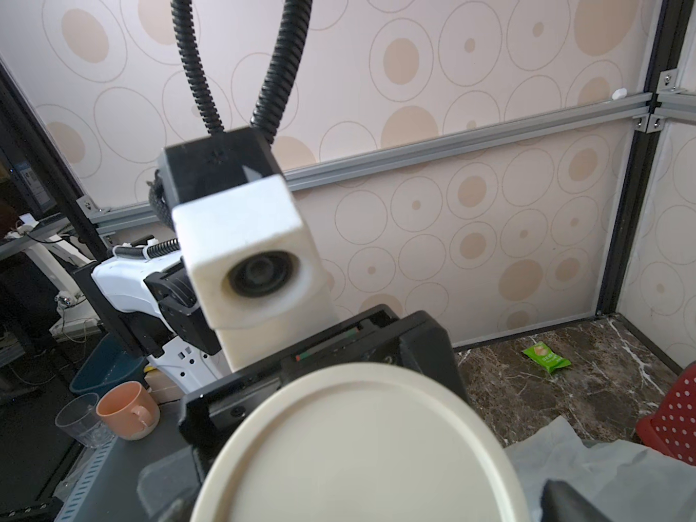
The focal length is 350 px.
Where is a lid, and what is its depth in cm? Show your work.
Location: (361, 507)
Edges: (201, 489), (521, 489)
Span in the image = 521 - 201 = 320 px
Real span ≈ 7.6 cm
Distance = focal length × real span / span in the image = 350 × 7.6 / 320 = 8.3 cm
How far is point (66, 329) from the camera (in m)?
1.134
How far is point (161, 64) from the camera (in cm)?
51.5
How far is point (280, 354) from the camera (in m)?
0.154
